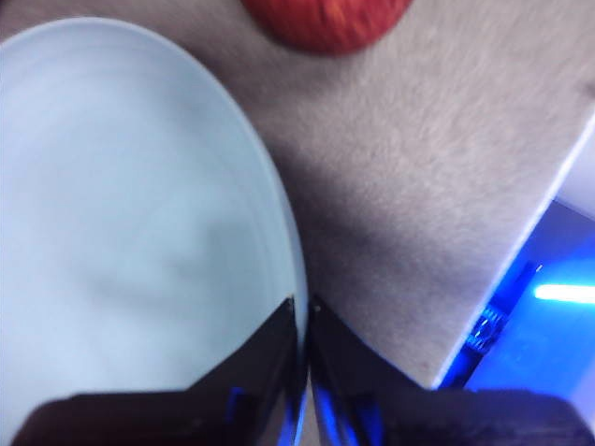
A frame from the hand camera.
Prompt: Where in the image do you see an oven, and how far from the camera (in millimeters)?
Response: not in the image

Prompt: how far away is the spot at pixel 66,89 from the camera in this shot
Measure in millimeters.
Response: 171

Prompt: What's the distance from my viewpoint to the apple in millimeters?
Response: 150

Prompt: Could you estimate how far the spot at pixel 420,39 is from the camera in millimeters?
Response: 166

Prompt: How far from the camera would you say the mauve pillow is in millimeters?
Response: no mauve pillow in view

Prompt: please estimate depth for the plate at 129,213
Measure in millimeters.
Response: 179

